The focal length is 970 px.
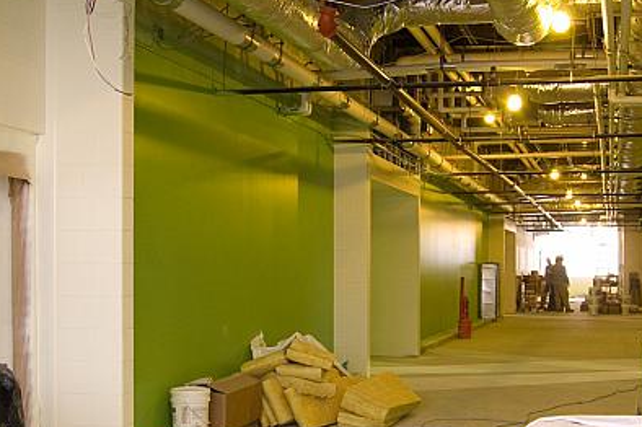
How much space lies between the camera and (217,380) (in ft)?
27.0

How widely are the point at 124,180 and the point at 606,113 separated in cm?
647

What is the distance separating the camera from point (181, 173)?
25.4 feet

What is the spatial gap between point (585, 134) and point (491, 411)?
382 cm

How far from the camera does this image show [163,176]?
744 cm

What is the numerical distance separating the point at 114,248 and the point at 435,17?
2676mm

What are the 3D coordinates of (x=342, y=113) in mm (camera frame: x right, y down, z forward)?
(246, -1097, 10778)

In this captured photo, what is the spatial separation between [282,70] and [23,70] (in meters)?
2.49

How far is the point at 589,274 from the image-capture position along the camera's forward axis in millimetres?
41693

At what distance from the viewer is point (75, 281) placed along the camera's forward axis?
611 cm

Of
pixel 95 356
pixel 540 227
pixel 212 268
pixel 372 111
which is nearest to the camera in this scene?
pixel 95 356

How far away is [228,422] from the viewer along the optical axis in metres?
7.75

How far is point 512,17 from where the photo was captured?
5.82 metres

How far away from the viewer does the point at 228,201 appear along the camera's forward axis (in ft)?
28.6

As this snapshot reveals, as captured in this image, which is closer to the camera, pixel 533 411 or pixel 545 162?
pixel 533 411

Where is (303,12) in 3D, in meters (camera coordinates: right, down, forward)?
(-0.10, -1.25, 6.17)

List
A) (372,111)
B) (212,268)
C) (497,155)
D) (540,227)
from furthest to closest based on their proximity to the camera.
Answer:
(540,227), (497,155), (372,111), (212,268)

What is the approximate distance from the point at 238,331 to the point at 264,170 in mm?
1681

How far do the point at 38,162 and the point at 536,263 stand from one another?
3743 cm

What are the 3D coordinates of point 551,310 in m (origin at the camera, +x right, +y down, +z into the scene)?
(7.26, 3.04, 30.13)

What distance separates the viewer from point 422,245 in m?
16.2

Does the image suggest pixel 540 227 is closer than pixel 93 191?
No

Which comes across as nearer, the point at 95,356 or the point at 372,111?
the point at 95,356
